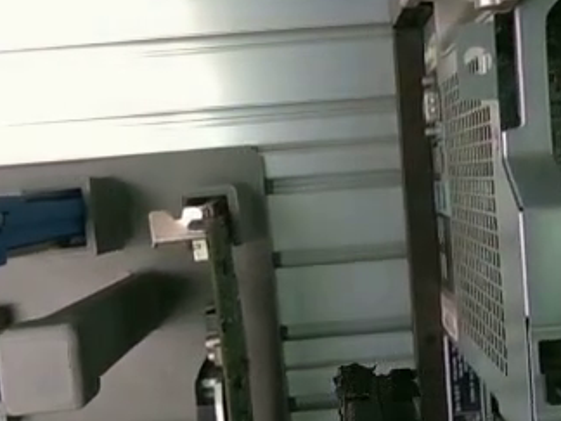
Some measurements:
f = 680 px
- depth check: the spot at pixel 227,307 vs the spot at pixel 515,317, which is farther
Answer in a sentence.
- I'd go with the spot at pixel 227,307.
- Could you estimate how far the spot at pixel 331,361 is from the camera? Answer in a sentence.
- That's 14.7 inches.
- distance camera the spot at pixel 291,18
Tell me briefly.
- 14.3 inches, roughly.
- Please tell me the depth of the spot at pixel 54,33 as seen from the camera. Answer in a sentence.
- Its depth is about 14.7 inches.
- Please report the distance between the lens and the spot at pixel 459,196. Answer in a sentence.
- I'd estimate 11.3 inches.
